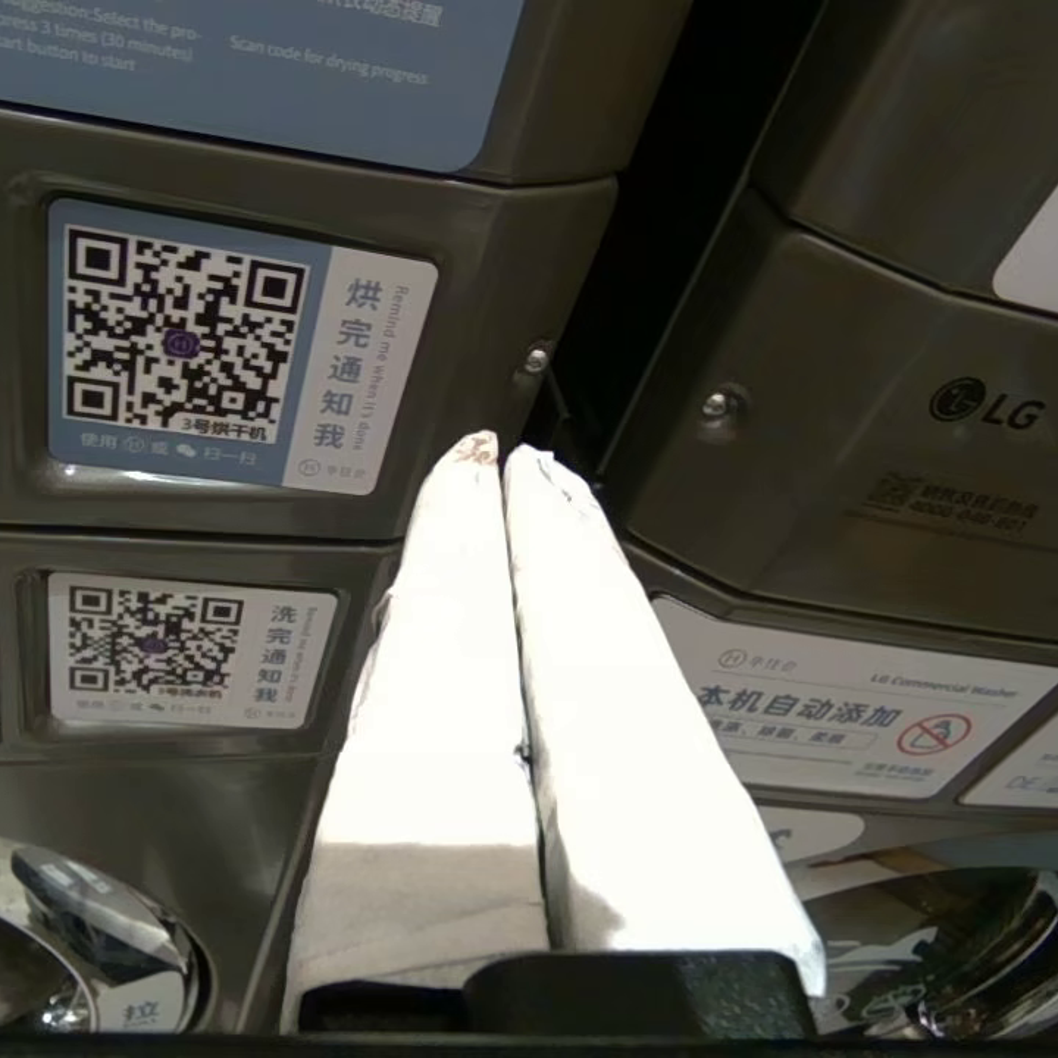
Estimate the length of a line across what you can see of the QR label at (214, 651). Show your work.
Actual span ~ 9.7 cm
Edge pixels: (54, 649), (322, 653)
Apparent span = sqrt((322 - 54)**2 + (653 - 649)**2) = 268 px
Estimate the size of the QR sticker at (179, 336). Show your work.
Actual span ~ 6.1 cm
Edge pixels: (66, 321), (294, 352)
Apparent span = sqrt((294 - 66)**2 + (352 - 321)**2) = 230 px
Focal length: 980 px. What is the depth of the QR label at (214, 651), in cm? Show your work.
Distance from the camera = focal length * actual span / apparent span = 980 * 9.7 / 268 = 35.5 cm
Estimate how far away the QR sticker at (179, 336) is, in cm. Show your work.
Distance from the camera = focal length * actual span / apparent span = 980 * 6.1 / 230 = 26.0 cm
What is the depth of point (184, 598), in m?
0.339
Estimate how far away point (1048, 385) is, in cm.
29.9
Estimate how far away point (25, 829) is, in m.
0.430
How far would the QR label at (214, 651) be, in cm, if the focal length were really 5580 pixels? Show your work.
Distance from the camera = focal length * actual span / apparent span = 5580 * 9.7 / 268 = 202.0 cm
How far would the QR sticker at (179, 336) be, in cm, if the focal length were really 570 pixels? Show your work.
Distance from the camera = focal length * actual span / apparent span = 570 * 6.1 / 230 = 15.1 cm
